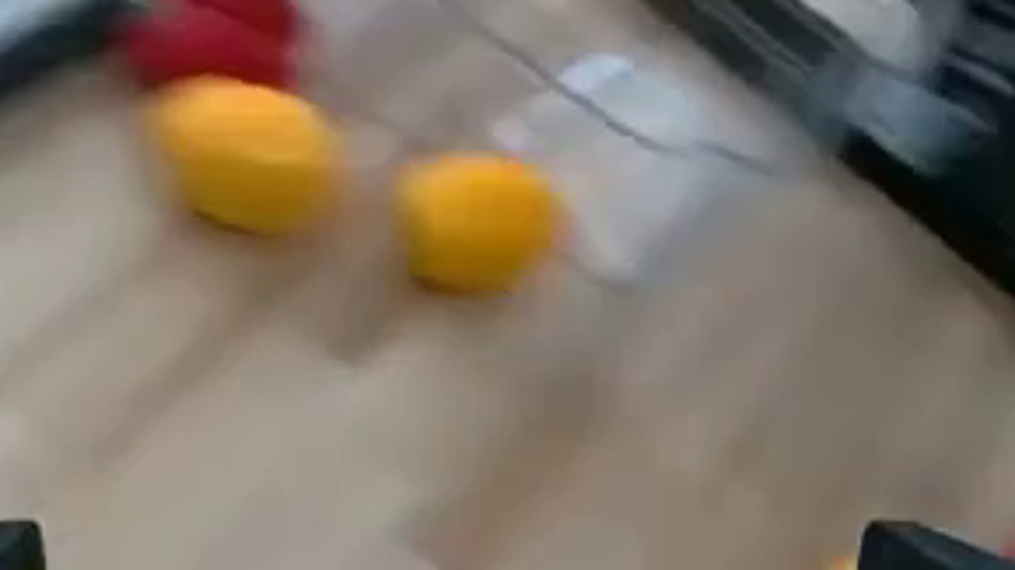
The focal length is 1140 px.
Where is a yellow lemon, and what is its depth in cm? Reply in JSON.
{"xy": [239, 131], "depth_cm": 44.6}
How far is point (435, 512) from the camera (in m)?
0.446
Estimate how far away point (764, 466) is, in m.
0.513
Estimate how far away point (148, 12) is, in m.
0.475
